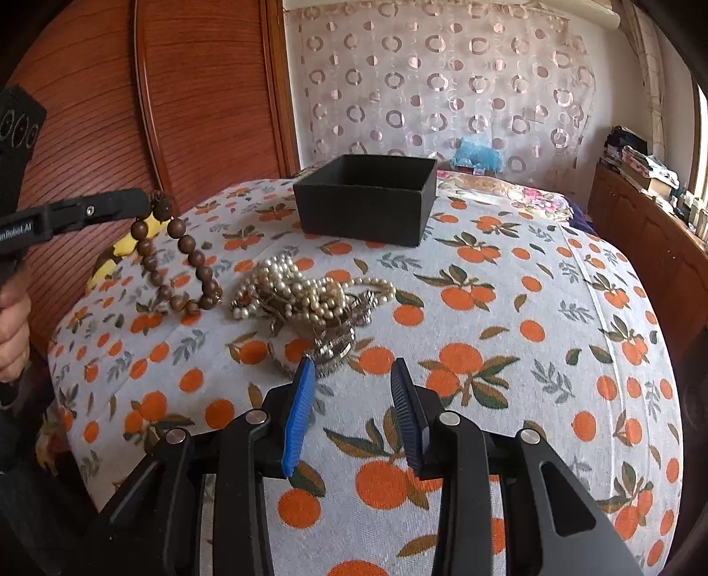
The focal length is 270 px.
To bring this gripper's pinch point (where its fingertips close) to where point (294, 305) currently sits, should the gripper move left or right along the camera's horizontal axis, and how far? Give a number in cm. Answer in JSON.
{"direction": "left", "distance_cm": 4.0}

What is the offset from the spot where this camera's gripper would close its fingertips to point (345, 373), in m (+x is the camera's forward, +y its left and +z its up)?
(0.028, 0.005, -0.007)

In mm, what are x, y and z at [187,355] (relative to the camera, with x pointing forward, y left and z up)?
(173, 122, -42)

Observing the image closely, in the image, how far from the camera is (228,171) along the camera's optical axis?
1.00 meters

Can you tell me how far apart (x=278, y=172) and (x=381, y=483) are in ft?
4.80

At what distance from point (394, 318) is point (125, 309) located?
0.28 meters

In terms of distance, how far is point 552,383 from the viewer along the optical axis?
132mm

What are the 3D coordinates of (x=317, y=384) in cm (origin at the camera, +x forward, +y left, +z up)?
(15.3, 2.0, -5.0)

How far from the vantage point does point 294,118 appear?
196.2 centimetres

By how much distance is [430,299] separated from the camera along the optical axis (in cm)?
19.7

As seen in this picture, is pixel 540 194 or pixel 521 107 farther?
pixel 521 107

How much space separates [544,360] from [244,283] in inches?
9.24

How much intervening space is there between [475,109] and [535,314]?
2.01m

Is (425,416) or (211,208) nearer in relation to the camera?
(425,416)

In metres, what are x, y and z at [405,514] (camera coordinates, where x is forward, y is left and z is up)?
(0.095, -0.024, -0.099)

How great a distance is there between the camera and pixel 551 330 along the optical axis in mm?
162

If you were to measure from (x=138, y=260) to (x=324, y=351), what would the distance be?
0.34 m

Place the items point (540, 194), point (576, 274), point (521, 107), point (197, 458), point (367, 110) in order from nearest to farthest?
1. point (197, 458)
2. point (576, 274)
3. point (540, 194)
4. point (521, 107)
5. point (367, 110)

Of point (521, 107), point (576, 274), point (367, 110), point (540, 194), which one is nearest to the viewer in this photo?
point (576, 274)

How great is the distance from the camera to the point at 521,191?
1083 millimetres

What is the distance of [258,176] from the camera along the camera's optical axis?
1181 millimetres

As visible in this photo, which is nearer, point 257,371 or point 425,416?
point 425,416

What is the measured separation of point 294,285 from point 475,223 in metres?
0.21

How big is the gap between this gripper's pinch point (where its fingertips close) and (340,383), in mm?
27

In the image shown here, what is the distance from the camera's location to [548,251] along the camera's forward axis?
23.4 cm

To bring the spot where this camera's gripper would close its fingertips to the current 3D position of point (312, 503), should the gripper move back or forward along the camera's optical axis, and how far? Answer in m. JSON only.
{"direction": "back", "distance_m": 0.027}

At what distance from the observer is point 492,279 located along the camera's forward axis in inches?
8.20
